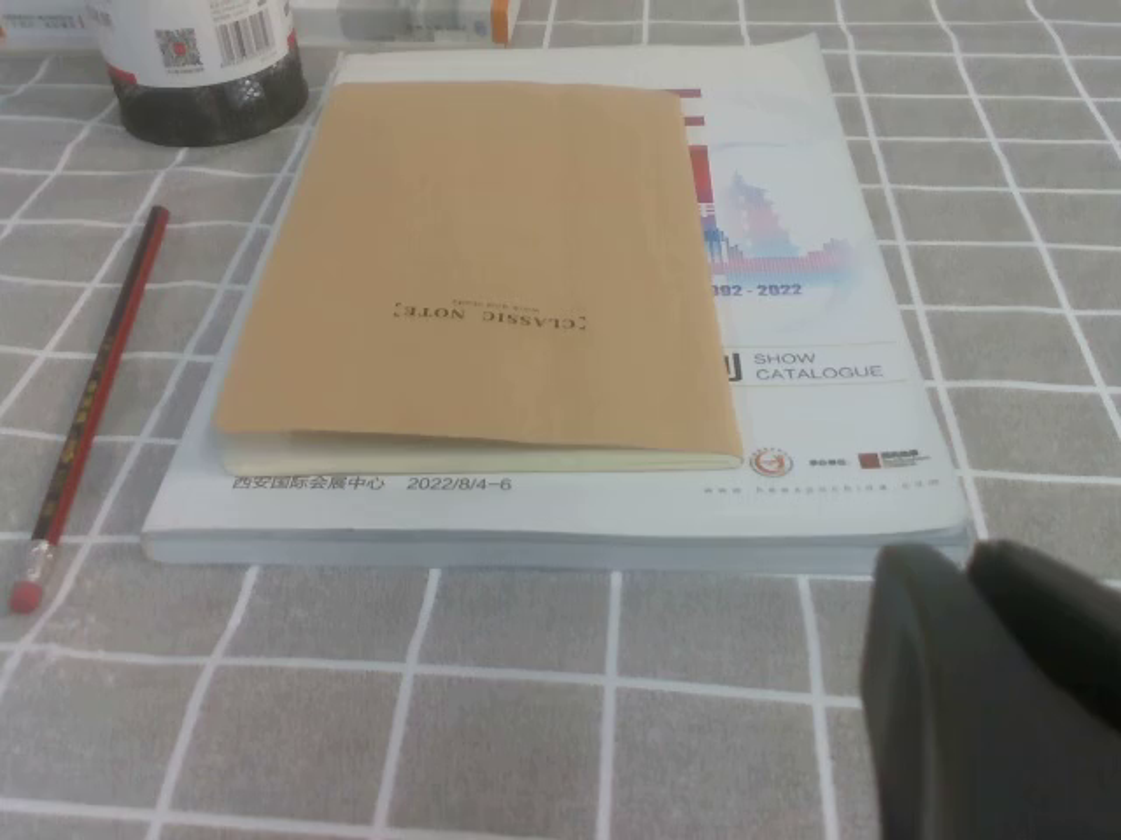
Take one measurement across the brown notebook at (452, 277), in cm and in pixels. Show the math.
Real size ≈ 14.1 cm
Edge pixels: (261, 280), (708, 274)
Apparent size = sqrt((708 - 261)^2 + (280 - 274)^2) = 447 px
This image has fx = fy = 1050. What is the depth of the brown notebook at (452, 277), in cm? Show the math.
Distance from the camera = focal length * real size / apparent size = 1050 * 14.1 / 447 = 33.1 cm
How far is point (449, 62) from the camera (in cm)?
46.8
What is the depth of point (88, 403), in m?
0.327
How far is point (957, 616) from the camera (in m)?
0.095
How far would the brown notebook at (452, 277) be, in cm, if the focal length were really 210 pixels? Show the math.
Distance from the camera = focal length * real size / apparent size = 210 * 14.1 / 447 = 6.6 cm
